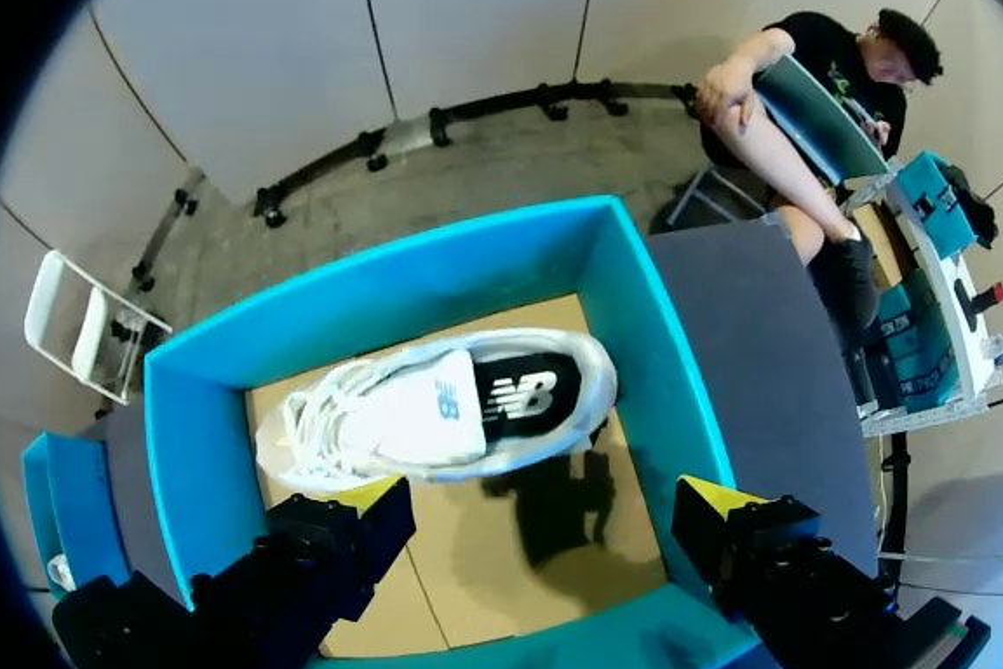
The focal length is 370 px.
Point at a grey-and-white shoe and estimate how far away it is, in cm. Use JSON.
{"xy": [432, 417], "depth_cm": 20.4}
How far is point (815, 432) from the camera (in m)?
0.33
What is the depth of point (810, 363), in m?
0.35
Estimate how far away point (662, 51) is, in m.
1.26
